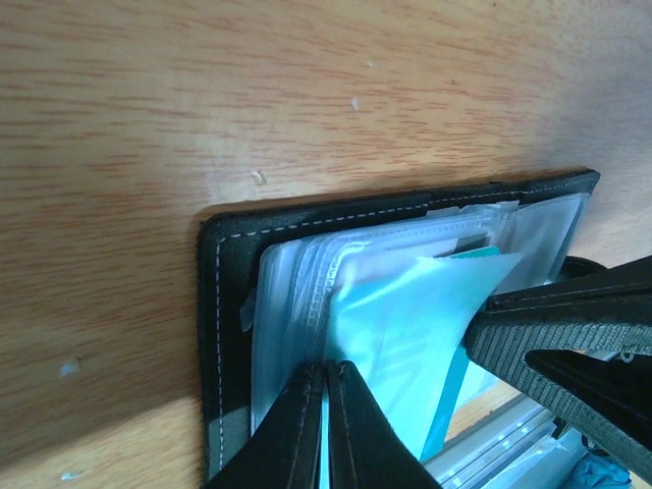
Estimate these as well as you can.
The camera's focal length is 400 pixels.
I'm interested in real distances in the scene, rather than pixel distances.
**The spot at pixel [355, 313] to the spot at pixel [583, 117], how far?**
10.5 cm

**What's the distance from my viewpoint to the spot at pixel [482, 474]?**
30.3 cm

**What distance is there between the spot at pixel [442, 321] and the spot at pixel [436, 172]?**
4.1 cm

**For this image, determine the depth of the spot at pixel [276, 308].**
8.1 cm

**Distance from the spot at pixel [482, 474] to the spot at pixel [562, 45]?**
31.0 cm

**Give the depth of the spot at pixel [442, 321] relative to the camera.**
11.1 cm

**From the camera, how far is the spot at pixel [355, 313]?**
9.0 cm

